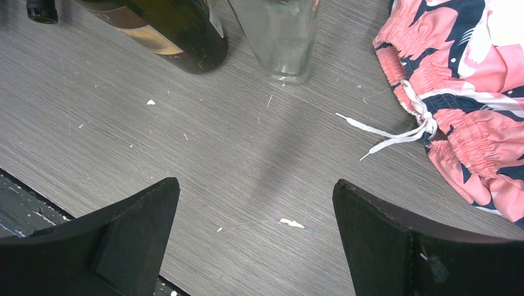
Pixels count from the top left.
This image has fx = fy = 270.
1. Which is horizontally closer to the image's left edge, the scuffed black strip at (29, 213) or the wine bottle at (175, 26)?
the scuffed black strip
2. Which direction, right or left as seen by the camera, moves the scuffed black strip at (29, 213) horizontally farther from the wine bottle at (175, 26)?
left
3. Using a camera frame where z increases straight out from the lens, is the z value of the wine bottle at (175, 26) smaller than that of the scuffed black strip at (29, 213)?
yes
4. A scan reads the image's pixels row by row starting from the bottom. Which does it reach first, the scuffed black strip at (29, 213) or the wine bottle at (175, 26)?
the scuffed black strip
